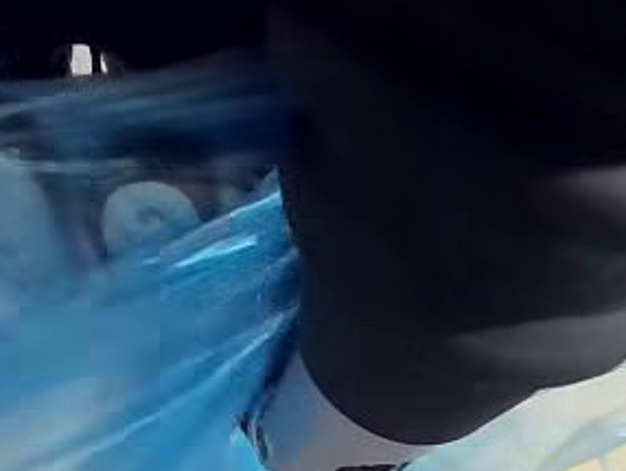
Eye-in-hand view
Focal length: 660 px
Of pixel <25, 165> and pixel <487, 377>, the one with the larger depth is pixel <25, 165>.
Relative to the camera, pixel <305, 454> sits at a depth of 95 millimeters.
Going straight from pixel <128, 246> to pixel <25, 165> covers 18 millimeters.
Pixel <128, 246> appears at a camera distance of 105 millimeters.
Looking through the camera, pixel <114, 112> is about 91 millimeters away.
